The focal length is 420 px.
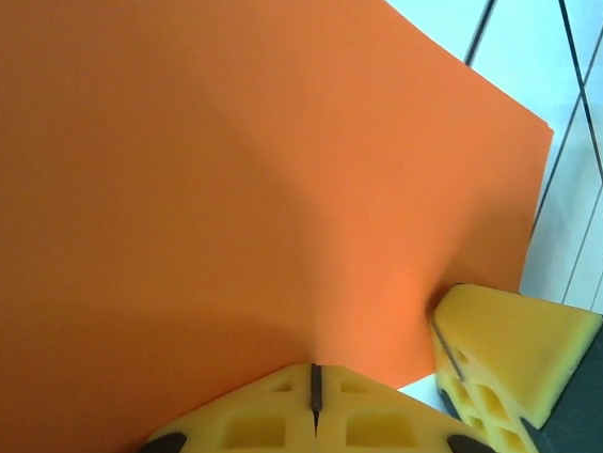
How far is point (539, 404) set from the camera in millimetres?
99

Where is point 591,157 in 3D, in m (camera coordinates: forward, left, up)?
(0.231, -0.162, 0.038)

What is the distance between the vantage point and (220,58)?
2.56 inches

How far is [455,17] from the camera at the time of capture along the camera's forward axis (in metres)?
0.107

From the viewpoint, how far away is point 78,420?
0.061m

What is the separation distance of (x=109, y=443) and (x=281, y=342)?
0.035 m

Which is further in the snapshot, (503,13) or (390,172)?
(503,13)

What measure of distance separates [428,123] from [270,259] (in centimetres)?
5.7

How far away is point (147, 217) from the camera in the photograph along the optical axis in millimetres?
62

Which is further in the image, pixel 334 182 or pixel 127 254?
pixel 334 182

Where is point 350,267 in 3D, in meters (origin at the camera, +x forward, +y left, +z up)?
(0.098, -0.011, -0.010)

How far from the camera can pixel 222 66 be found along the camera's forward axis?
6.6 cm

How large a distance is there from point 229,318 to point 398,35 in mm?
70

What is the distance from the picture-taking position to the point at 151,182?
62mm

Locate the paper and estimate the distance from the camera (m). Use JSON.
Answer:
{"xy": [206, 166], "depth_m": 0.067}

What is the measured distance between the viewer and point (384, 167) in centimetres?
9.9

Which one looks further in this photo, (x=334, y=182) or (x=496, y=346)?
(x=496, y=346)

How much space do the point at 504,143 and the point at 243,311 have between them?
0.111 meters
